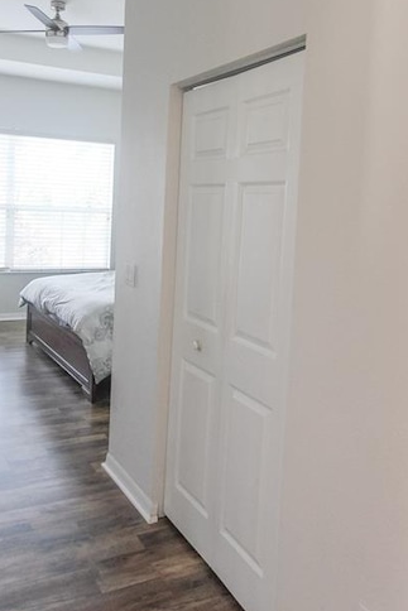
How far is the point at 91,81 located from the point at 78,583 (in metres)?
5.50

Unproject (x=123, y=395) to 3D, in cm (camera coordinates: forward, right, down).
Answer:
(301, -45, 47)

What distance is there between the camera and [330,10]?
4.96 ft

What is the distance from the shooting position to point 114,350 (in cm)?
308

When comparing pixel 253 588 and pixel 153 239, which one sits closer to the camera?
pixel 253 588

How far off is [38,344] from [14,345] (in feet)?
1.36

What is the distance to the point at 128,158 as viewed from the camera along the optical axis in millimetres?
2824

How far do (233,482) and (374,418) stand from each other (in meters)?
0.90

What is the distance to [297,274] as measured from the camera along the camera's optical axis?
5.73ft

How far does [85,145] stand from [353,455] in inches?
236

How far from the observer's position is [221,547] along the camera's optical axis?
2.36 meters

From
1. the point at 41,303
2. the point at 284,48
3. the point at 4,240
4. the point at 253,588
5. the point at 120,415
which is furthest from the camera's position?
the point at 4,240

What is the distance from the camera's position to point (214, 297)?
230 centimetres

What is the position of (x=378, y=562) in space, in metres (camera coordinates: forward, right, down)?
(1.55, 0.44, 0.65)

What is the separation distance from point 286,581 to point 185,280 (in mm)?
1213

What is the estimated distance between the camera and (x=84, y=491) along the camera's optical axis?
296cm

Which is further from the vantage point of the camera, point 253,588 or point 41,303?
point 41,303

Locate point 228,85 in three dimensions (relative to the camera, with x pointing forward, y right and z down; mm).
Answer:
(2102, 95, -896)

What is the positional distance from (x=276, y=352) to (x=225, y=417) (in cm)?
46

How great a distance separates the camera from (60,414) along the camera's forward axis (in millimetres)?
3899

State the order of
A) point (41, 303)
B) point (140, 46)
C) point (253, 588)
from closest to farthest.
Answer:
point (253, 588)
point (140, 46)
point (41, 303)

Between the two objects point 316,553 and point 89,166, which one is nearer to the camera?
point 316,553

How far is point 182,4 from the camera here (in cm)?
221
